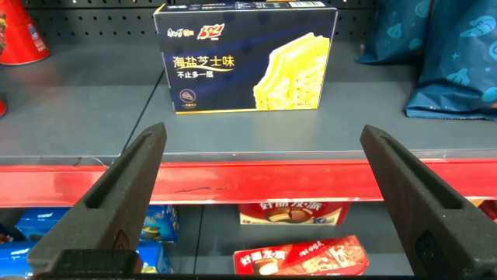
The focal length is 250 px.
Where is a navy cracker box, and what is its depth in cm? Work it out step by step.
Pixel: (245, 57)
Opposite edges: (163, 59), (329, 53)
Size in the image = √((329 - 163)² + (59 - 53)²) = 166 px
Physical size ≈ 18.6 cm
Depth = focal length × physical size / size in the image = 250 × 18.6 / 166 = 28.0 cm
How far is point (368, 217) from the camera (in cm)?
69.3
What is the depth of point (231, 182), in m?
0.261
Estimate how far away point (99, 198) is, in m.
0.079
